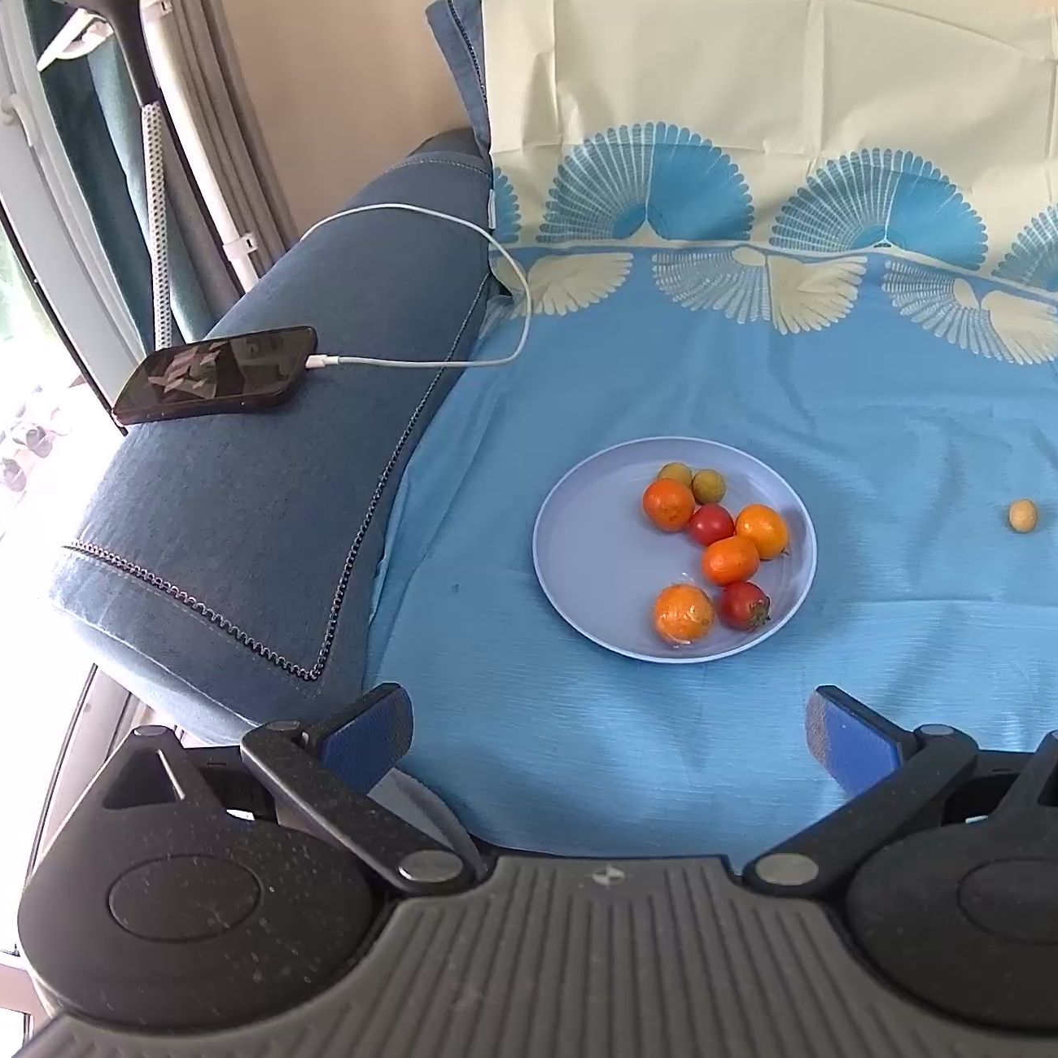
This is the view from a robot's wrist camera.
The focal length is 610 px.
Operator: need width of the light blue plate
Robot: 19.9 centimetres
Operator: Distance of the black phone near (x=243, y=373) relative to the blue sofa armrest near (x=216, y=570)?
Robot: 14.5 centimetres
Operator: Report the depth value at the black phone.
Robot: 34.5 centimetres
